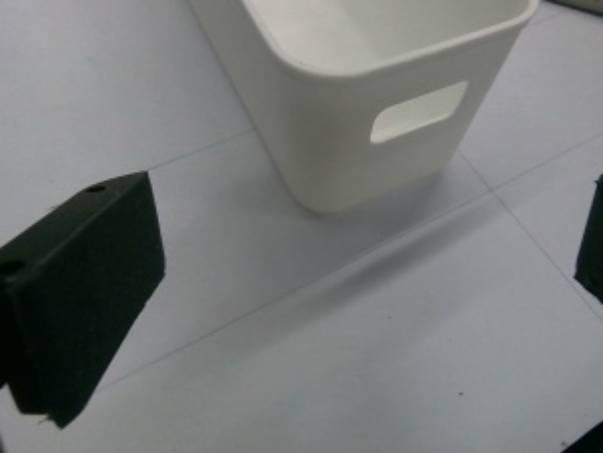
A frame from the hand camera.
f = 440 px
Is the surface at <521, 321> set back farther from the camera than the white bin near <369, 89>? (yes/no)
Yes

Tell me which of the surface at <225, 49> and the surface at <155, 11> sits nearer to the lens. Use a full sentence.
Of the surface at <225, 49> and the surface at <155, 11>, the lower depth value goes to the surface at <225, 49>.

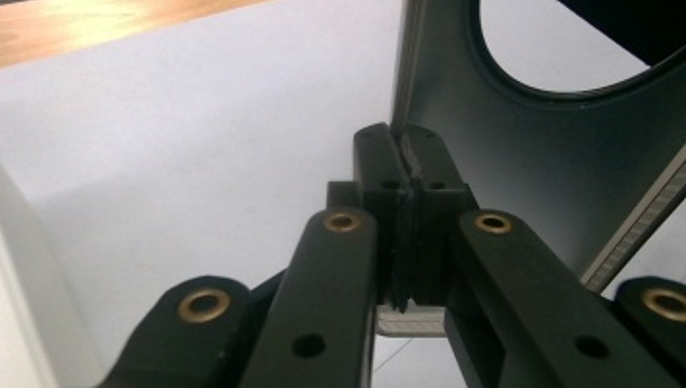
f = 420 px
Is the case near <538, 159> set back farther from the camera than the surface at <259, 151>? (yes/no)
No

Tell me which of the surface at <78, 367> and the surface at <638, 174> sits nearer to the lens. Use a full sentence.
Of the surface at <78, 367> and the surface at <638, 174>, the lower depth value goes to the surface at <638, 174>.

